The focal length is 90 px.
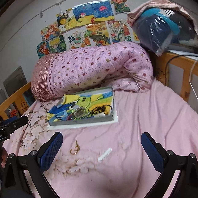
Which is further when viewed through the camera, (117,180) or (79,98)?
(79,98)

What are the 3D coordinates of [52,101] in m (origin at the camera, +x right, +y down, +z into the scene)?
(-0.380, 0.014, 0.707)

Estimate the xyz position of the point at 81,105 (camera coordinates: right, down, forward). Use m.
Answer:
(-0.100, 0.036, 0.530)

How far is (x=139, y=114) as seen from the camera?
339 mm

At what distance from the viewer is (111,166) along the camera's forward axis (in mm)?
211

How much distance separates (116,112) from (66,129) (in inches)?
9.54

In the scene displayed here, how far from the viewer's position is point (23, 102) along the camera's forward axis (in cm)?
63.5

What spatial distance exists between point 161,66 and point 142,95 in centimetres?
24.3

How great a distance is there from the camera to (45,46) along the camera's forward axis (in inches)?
42.16

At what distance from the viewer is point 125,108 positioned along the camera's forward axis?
0.410 m

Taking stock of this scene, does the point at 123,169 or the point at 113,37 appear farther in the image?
the point at 113,37

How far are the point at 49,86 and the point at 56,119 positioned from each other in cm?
30.5

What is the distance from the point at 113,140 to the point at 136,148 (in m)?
0.087

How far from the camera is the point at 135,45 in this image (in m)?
0.471

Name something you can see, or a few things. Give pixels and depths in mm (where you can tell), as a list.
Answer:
- gold chain [76,148]
- tray [80,121]: 390 mm

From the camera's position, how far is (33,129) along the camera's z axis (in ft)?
1.465

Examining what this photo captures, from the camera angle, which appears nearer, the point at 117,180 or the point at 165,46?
the point at 117,180

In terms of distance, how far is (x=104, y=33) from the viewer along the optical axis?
39.75 inches
